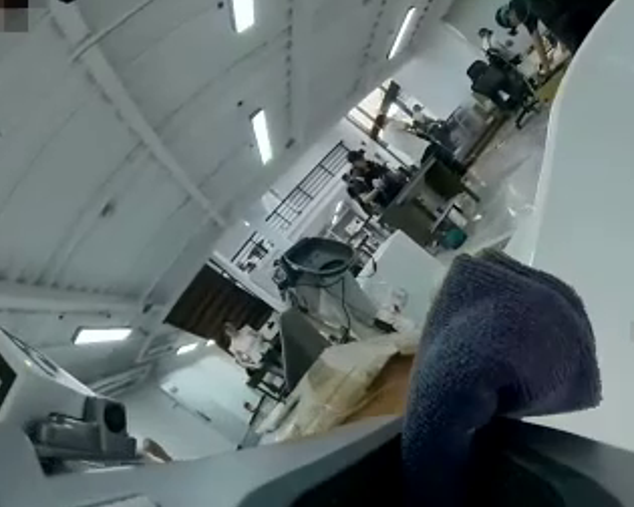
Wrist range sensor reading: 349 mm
Tell me how far into the scene point (542,87) sits, measured from the camera.
Answer: about 2.1 metres
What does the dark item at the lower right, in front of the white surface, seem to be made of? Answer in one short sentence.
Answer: It seems to be made of a soft, fuzzy fabric like terry cloth.
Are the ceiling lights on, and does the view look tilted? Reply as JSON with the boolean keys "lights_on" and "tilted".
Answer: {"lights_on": true, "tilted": true}
How far is point (516,121) from me, looking through this camera?
Answer: about 3.7 metres
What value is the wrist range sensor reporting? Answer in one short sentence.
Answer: The wrist range sensor reports 349 mm.
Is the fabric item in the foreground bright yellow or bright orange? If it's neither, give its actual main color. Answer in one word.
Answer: Blue
